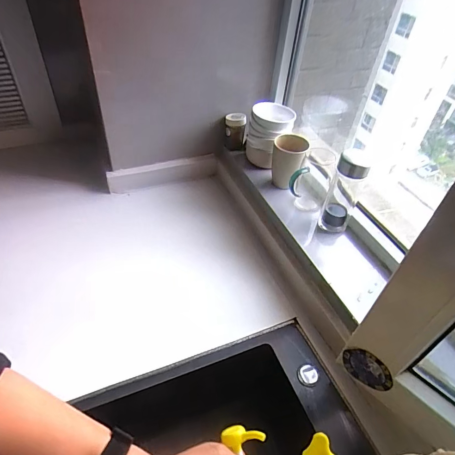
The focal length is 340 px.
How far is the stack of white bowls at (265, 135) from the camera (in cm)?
82.5
